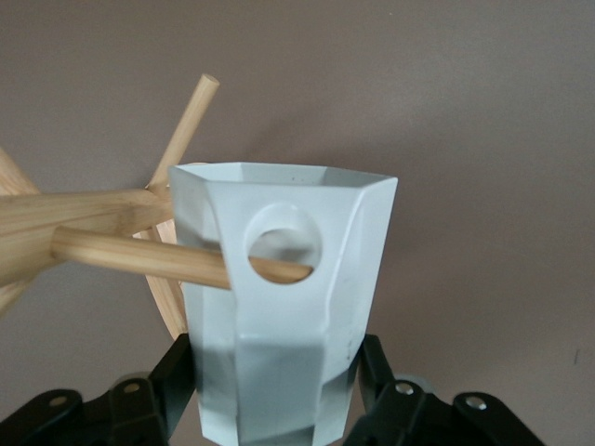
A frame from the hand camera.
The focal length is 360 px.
### What's the distance from my viewpoint to the cup seen at column 280, row 325 (millimeters)? Just the number.
110

### What's the distance from my viewpoint to the rack peg seen at column 140, row 257 (millimeters)? Just the number.
103

### What's the distance from my viewpoint to the surface at column 449, row 380 (millimeters)? Just the number.
421

### What's the distance from my viewpoint to the surface at column 551, row 213 (millimeters)? Just the number.
415

### What's the distance from my viewpoint to the surface at column 46, row 177 (millimeters)? Just the number.
338

